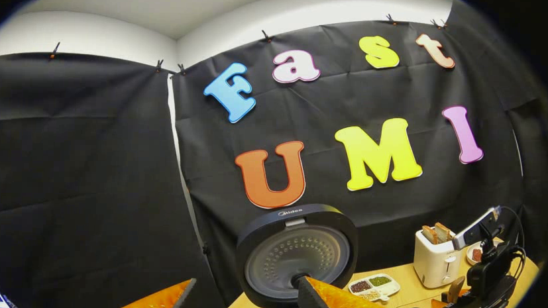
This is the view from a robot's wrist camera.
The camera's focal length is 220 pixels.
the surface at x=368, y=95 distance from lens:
852 mm
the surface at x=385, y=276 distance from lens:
508 mm
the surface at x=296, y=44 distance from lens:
1012 mm
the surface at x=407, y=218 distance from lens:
689 mm
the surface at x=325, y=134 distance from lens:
891 mm
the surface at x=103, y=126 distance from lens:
655 mm
